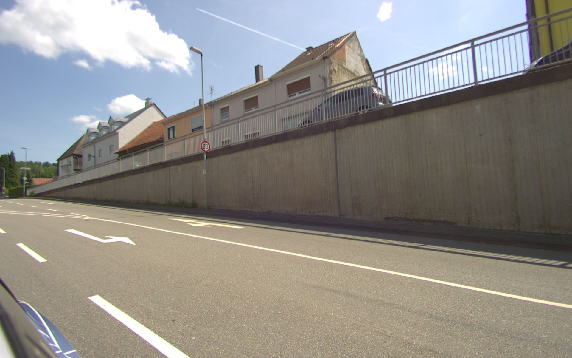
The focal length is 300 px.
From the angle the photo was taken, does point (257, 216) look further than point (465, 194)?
Yes

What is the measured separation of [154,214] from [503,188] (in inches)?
572

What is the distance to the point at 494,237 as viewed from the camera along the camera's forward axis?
6.74 m

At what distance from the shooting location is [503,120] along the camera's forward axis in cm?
754

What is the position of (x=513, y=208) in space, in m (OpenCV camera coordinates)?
(5.75, 0.74, 7.39)

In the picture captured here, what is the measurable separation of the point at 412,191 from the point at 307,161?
405 centimetres

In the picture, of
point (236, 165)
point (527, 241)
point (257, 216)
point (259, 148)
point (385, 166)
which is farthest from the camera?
point (236, 165)

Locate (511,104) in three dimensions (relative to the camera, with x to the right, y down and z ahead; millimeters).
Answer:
(5754, -1770, 7421)

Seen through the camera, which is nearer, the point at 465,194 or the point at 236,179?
the point at 465,194

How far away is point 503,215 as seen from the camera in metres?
7.51

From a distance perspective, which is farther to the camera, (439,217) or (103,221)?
(103,221)

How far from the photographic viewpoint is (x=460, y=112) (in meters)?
8.18

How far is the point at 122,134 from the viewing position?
135 feet

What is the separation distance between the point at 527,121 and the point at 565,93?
86 centimetres

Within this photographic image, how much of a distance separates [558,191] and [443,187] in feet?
7.77

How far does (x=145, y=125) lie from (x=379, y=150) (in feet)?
137

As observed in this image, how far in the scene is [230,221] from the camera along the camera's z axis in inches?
454

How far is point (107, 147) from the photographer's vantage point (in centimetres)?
4271

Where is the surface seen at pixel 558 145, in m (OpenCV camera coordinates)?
(6.39, -0.72, 6.87)

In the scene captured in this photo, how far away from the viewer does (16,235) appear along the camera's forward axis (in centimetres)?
927

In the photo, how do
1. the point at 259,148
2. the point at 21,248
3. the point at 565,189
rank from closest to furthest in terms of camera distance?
the point at 565,189, the point at 21,248, the point at 259,148

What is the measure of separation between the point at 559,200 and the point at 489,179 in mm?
1395

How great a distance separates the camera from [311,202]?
11395 mm
